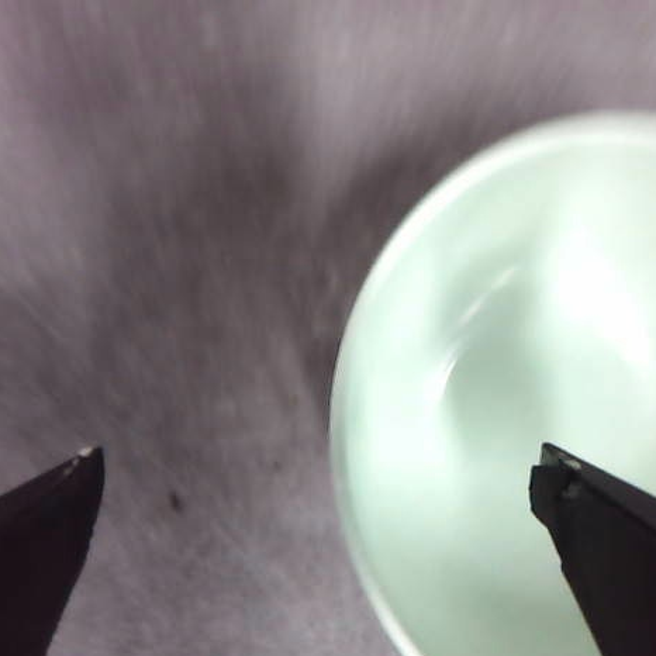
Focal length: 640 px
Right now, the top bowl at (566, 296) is 4.0in from the gripper tips.
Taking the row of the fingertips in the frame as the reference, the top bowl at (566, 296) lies above it.
